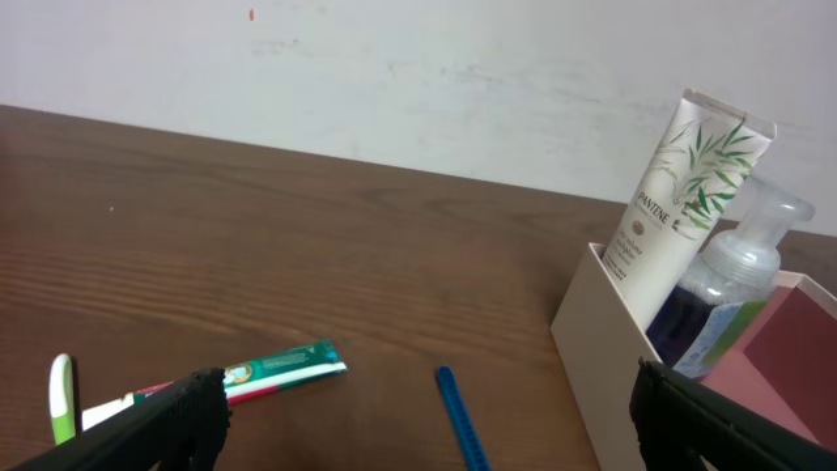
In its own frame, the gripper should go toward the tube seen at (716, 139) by 16.4 centimetres right and 1.8 centimetres up.
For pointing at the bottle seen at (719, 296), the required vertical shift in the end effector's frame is down.
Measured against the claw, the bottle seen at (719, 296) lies right.
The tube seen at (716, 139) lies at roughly 23.5 centimetres from the camera.
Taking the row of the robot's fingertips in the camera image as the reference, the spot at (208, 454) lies below it.
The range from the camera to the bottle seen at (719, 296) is 27.9 centimetres.
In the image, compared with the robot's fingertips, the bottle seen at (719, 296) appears higher.
